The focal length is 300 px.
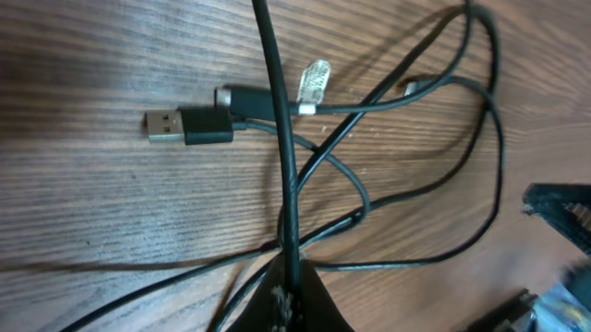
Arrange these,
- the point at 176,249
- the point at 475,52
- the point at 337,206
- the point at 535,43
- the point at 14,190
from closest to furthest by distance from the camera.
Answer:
the point at 14,190 < the point at 176,249 < the point at 337,206 < the point at 475,52 < the point at 535,43

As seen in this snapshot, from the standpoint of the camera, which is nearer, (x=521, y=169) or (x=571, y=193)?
(x=571, y=193)

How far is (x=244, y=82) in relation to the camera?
12.8 centimetres

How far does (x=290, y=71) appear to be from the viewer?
0.451 ft

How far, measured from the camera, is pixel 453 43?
0.193 meters

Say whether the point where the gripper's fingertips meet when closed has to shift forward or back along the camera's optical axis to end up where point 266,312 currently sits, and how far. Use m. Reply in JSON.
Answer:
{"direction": "back", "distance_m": 0.034}

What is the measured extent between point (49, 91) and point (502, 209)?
401 mm

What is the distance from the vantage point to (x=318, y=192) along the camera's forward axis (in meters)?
0.173

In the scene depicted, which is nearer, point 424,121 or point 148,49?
point 148,49

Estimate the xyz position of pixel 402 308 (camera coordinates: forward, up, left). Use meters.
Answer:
(0.284, -0.135, -0.101)

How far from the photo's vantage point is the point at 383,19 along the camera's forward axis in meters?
0.156

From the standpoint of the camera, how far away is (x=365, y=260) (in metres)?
0.223

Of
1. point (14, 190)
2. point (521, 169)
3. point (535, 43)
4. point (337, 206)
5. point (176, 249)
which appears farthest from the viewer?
point (521, 169)

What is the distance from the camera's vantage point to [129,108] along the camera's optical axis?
10.8 cm

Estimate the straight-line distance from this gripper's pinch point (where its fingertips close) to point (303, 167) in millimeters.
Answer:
63

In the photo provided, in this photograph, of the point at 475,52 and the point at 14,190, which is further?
the point at 475,52

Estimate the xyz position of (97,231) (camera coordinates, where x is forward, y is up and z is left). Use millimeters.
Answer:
(116, -25, 78)

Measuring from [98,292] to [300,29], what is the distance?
142 mm

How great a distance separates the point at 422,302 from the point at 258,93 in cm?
28.3

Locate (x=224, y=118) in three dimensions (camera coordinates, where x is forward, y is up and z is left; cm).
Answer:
(11.6, 1.9, 2.8)

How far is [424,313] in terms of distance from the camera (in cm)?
31.6

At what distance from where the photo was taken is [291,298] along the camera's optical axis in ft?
0.232

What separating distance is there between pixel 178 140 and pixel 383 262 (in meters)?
0.188

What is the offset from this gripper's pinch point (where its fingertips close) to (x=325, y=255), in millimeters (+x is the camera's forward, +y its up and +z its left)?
(101, -25, -20)

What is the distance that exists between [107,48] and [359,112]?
0.111 meters

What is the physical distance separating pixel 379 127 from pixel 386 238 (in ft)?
0.304

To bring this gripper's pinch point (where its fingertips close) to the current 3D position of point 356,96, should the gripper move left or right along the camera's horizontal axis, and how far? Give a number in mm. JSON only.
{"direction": "right", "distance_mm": 34}
